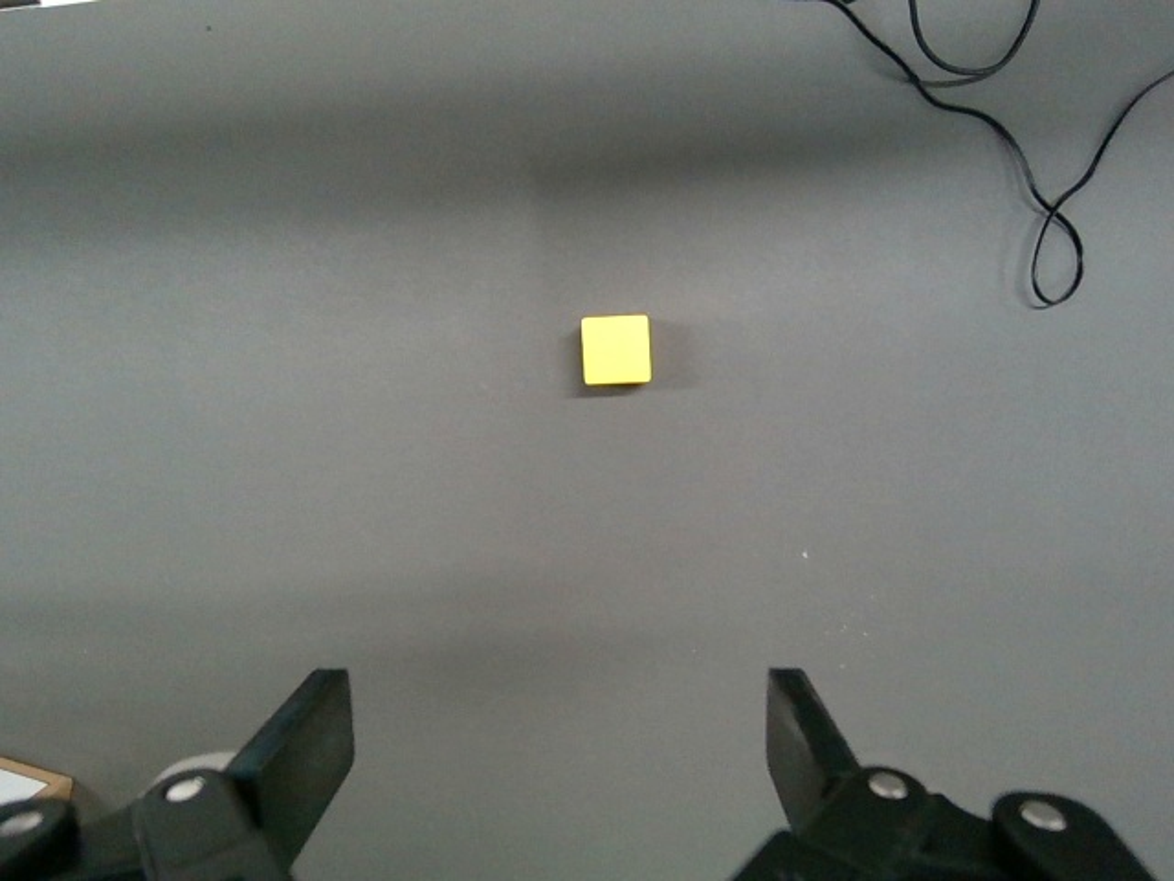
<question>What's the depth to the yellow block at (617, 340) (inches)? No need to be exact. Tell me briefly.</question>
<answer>Relative to the camera, the yellow block at (617, 340) sits at a depth of 21 inches.</answer>
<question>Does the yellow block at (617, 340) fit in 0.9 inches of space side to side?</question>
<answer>No.</answer>
